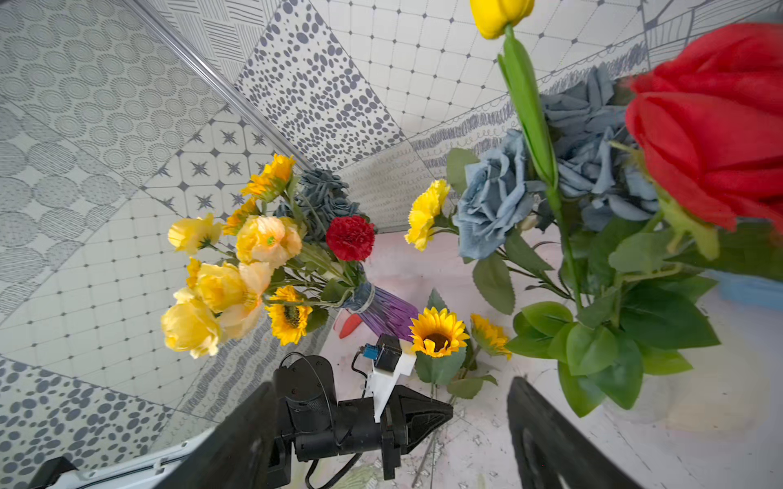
Of the small sunflower at [439, 335] and the red rose at [705, 111], which one is farther from the gripper's fingertips?
small sunflower
camera-relative depth of the small sunflower at [439, 335] versus the leaf at [490, 270]: closer or farther?
farther
In this wrist-camera shot, is the red rose at [705, 111] to the right or the left of the leaf at [490, 270]?
right
Picture-wise, is the leaf at [490, 270] up or down from the red rose at [705, 111]?
down
